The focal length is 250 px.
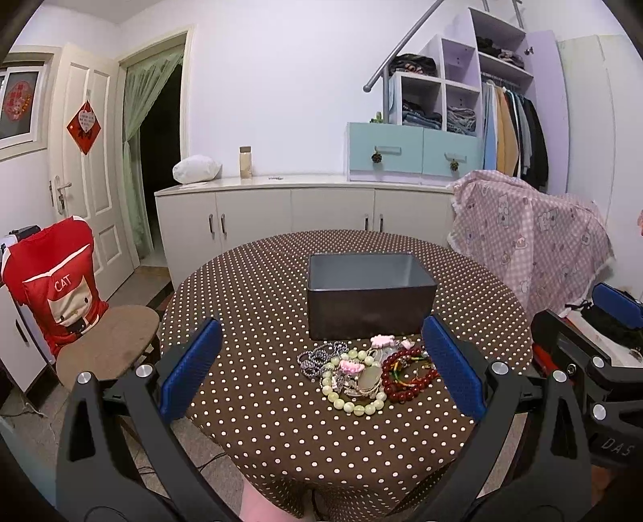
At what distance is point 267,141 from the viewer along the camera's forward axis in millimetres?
1434

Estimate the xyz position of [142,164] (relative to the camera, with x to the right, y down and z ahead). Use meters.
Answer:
(-1.823, -0.851, 1.910)

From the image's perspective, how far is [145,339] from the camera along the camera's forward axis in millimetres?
562

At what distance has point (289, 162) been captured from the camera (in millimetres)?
1482

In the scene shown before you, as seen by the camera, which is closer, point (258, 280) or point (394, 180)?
point (258, 280)

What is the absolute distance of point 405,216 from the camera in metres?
1.100

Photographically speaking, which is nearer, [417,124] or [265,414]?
[265,414]

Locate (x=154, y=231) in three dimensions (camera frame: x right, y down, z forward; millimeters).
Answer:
(-1774, -178, 2183)

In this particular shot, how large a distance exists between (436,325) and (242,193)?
3.665ft

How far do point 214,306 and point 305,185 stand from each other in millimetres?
839

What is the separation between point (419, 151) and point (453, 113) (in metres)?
0.335

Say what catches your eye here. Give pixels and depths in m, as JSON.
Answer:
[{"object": "empty grey box", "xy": [369, 295], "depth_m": 0.243}]

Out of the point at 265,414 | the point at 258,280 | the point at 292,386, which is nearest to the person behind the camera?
the point at 265,414

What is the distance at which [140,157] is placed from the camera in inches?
73.95

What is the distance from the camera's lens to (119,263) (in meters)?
1.594

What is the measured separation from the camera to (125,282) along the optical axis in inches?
64.43

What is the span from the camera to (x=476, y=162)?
1.058 m

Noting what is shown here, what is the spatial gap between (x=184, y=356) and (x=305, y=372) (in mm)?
164
